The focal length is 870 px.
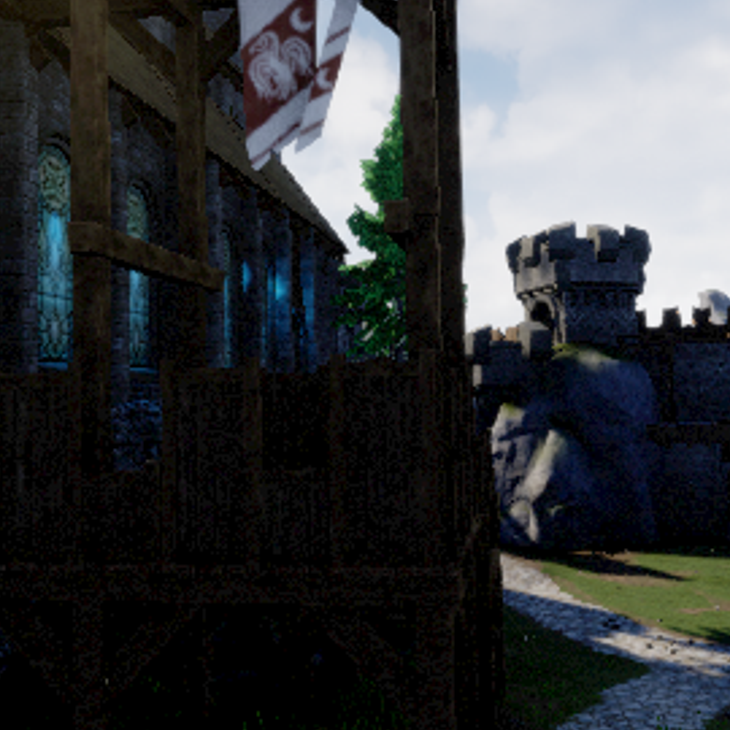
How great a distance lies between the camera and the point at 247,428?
9252 millimetres

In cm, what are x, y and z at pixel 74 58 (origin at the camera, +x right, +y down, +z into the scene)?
(-332, -352, 984)

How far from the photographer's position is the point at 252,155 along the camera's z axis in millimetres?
12472

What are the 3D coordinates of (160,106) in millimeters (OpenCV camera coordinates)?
(-4387, -5575, 18488)

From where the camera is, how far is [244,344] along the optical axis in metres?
24.0

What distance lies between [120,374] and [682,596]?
1008 inches

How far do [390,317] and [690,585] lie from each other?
16291 mm

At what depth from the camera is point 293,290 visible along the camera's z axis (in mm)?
28935

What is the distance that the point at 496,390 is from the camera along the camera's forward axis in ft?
166

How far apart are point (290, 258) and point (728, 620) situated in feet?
63.4

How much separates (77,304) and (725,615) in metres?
27.7

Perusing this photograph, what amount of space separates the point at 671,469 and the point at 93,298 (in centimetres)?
4157

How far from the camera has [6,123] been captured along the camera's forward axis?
13.3 meters

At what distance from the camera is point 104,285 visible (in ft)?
32.3

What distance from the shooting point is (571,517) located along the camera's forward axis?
142ft

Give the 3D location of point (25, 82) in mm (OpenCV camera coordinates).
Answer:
(-5244, -4388, 13328)

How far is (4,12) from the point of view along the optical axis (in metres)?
13.0

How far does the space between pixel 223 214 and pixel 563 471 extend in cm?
2756
